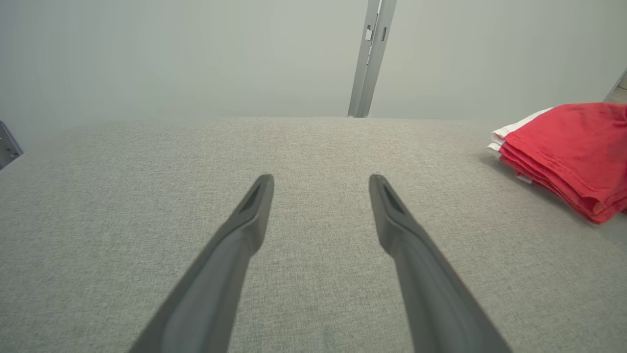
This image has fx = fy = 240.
Of the point at x=300, y=142 and the grey post at x=370, y=59, the shallower in depth is the point at x=300, y=142.
Measured from the camera, the point at x=301, y=271 is 0.187 m away.
Out of the point at x=234, y=269 and the garment at x=573, y=151, closest to the camera is the point at x=234, y=269.
The estimated depth of the point at x=395, y=92 from the camera is 0.759 m.
The point at x=280, y=304 appears at a camera distance of 0.167 m.
Measured point to point, the garment at x=573, y=151 and the grey post at x=370, y=59 are 0.519 m apart.
The z-distance from the camera to the point at x=565, y=245 is 0.236 m.
